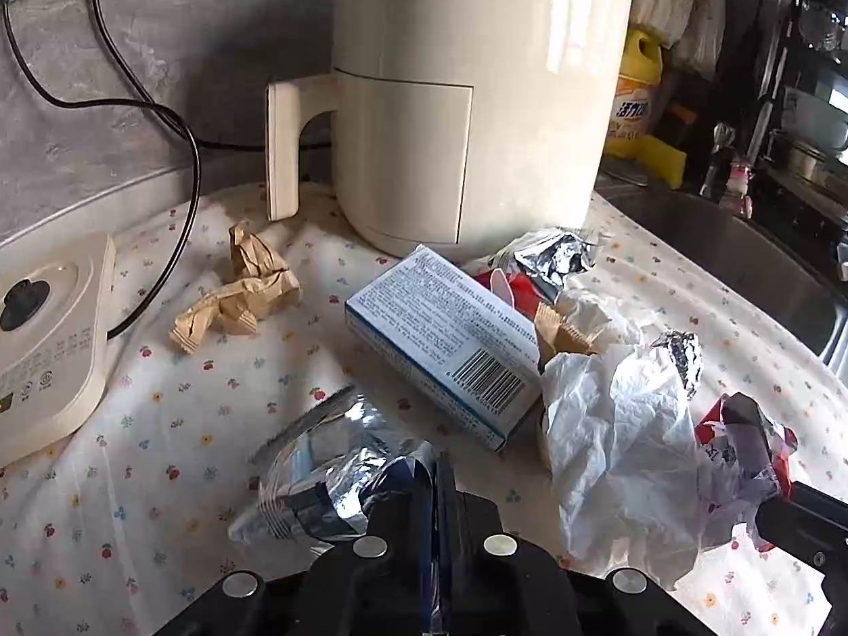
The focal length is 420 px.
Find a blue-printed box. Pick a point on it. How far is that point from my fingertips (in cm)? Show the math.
Where the fingertips would meet: pixel (427, 468), depth: about 13.1 cm
Blue-printed box: pixel (450, 347), depth: about 20.0 cm
Forward = object depth - fingertip depth = 20.0 - 13.1 = 6.9 cm
Right of the fingertips: about 1.1 cm
Down from the fingertips: about -4.1 cm
Straight-line distance = sqrt(forward^2 + right^2 + down^2) = sqrt(6.9^2 + 1.1^2 + (-4.1)^2) = 8.1 cm
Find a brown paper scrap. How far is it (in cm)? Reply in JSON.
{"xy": [240, 300], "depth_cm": 22.7}
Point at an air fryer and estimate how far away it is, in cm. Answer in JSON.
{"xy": [470, 90], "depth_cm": 20.1}
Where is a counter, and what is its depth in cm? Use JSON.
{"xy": [91, 536], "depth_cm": 14.2}
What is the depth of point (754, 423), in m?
0.126
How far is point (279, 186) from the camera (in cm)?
28.2
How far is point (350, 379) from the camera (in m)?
0.220
